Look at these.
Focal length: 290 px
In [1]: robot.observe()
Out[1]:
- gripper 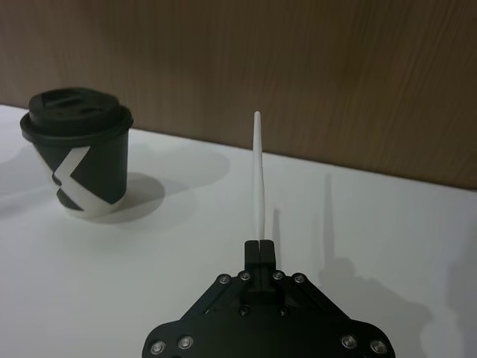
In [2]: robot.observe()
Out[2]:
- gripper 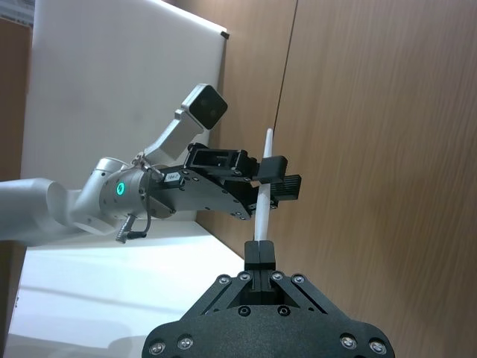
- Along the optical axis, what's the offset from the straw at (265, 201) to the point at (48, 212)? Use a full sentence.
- Seen from the camera, the point at (48, 212) lies further off than the straw at (265, 201) by about 0.139 m.
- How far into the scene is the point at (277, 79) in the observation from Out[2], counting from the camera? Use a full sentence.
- Relative to the camera, the point at (277, 79) in the observation from Out[2] sits at a depth of 0.750 m.
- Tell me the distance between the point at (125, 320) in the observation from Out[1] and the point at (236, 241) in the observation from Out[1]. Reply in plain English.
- Straight-line distance, the point at (125, 320) in the observation from Out[1] to the point at (236, 241) in the observation from Out[1]: 0.119 m.
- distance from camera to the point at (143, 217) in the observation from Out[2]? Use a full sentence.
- Measured from the camera, the point at (143, 217) in the observation from Out[2] is 0.303 m away.
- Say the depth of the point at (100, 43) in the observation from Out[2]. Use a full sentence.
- The camera's distance to the point at (100, 43) in the observation from Out[2] comes out to 0.810 m.
